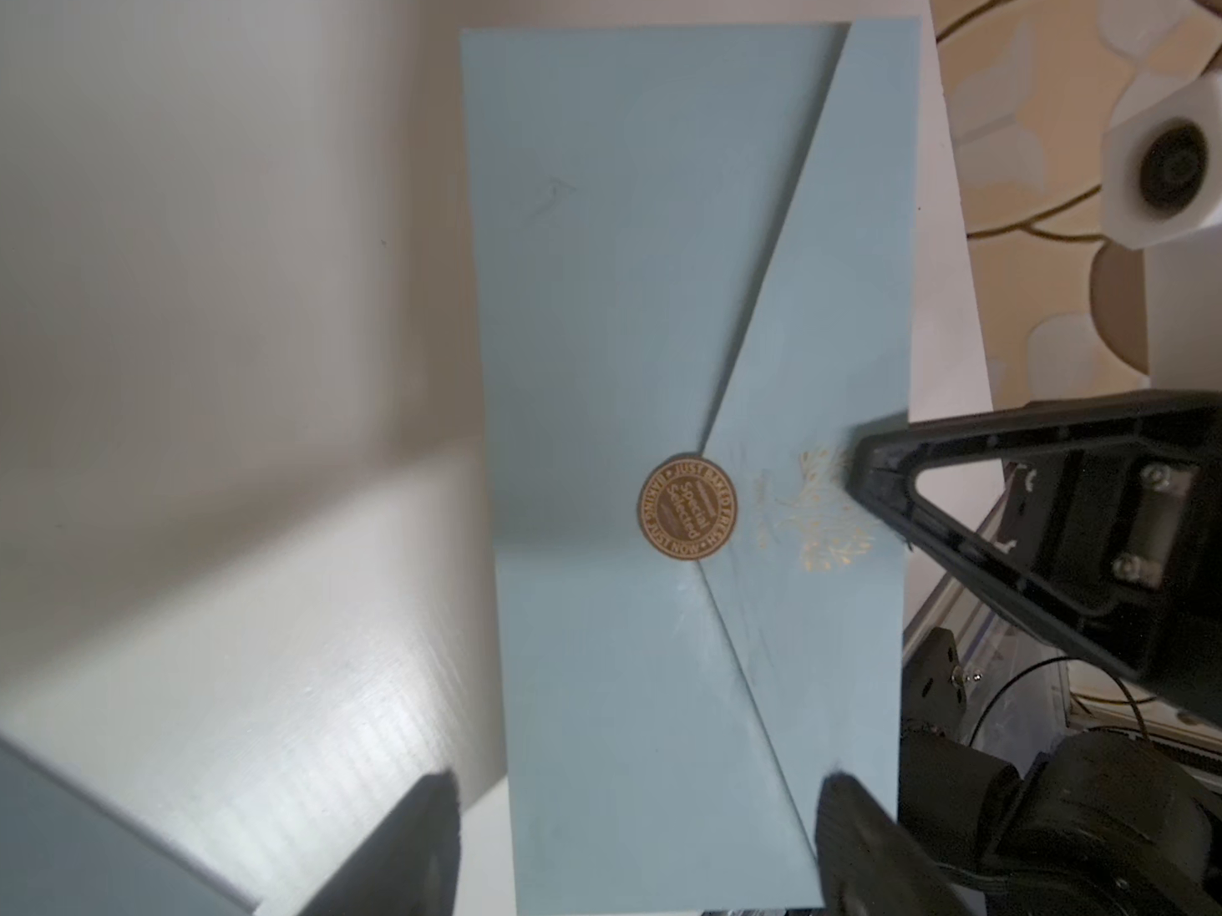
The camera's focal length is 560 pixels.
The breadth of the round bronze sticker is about 0.026 m.
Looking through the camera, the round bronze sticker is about 0.144 m away.
